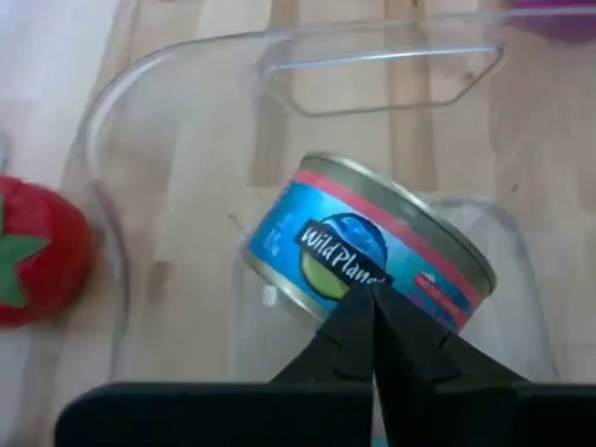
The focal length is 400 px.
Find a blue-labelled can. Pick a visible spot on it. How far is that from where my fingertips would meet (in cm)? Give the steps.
Where the fingertips would meet: pixel (372, 297), depth ≈ 11.0 cm
Blue-labelled can: pixel (349, 231), depth ≈ 11.6 cm
Ahead = object depth − fingertip depth = 11.6 − 11.0 = 0.6 cm
Right of the fingertips ≈ -0.6 cm
Down from the fingertips ≈ -1.8 cm
Straight-line distance = √(ahead² + right² + down²) = √(0.6² + (-0.6)² + (-1.8)²) = 2.0 cm
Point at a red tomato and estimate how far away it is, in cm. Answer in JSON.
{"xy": [40, 215], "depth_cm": 15.7}
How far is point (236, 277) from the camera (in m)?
0.198
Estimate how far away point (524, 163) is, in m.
0.215
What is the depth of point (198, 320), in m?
0.191
